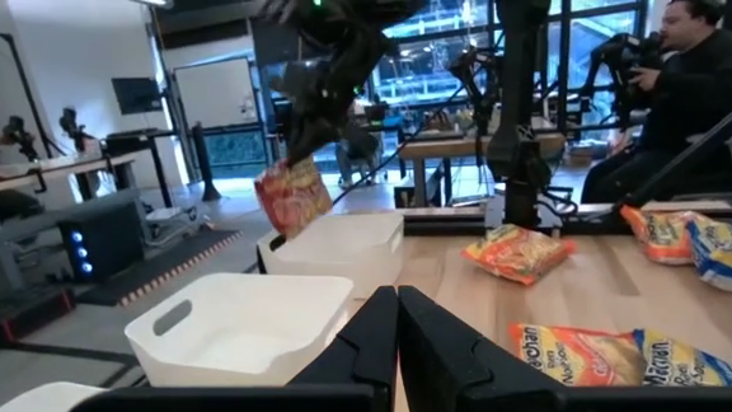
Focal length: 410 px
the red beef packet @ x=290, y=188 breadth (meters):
0.093
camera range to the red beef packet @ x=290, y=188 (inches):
22.4
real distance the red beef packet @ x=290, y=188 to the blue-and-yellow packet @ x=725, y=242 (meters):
0.560
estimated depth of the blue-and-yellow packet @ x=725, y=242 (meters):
0.507
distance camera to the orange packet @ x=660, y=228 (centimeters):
60.7
